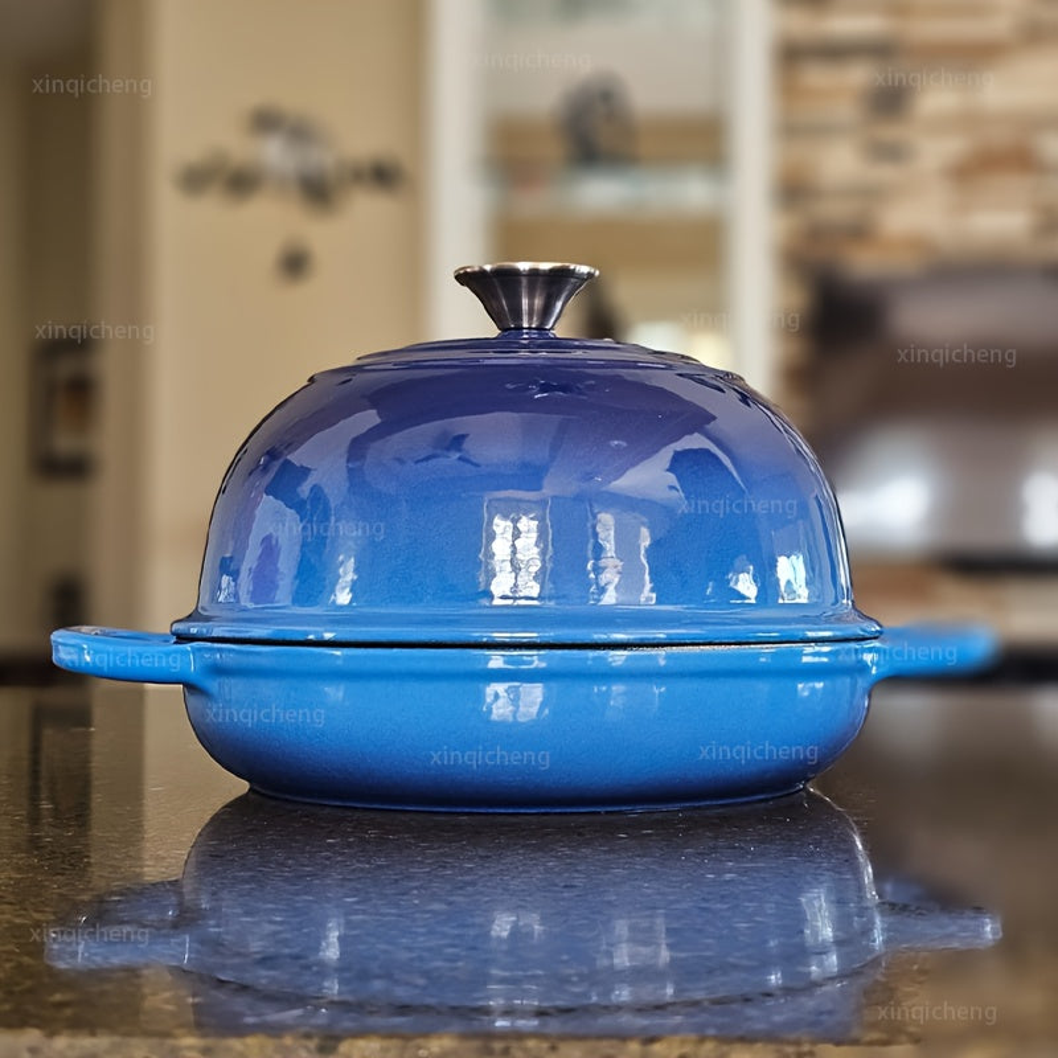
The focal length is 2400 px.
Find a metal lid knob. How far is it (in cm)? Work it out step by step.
Location: (525, 291)
Opposite edges: (456, 282), (598, 273)
Apparent size = √((598 - 456)² + (282 - 273)²) = 142 px
Actual size ≈ 5.5 cm
Depth = focal length × actual size / apparent size = 2400 × 5.5 / 142 = 93.0 cm
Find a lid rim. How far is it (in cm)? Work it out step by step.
Location: (536, 635)
Opposite edges: (176, 635), (880, 635)
Apparent size = 880 - 176 = 704 px
Actual size ≈ 24.4 cm
Depth = focal length × actual size / apparent size = 2400 × 24.4 / 704 = 83.2 cm
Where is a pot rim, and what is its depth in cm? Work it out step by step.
Location: (530, 627)
Opposite edges: (171, 627), (880, 627)
Apparent size = 880 - 171 = 709 px
Actual size ≈ 24.5 cm
Depth = focal length × actual size / apparent size = 2400 × 24.5 / 709 = 82.9 cm
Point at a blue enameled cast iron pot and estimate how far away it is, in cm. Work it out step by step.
Location: (523, 581)
Opposite edges: (53, 640), (985, 634)
Apparent size = √((985 - 53)² + (640 - 634)²) = 932 px
Actual size ≈ 33.0 cm
Depth = focal length × actual size / apparent size = 2400 × 33.0 / 932 = 85.0 cm
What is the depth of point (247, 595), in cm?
86.8
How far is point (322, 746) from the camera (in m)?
0.84
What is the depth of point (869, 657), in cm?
88.2
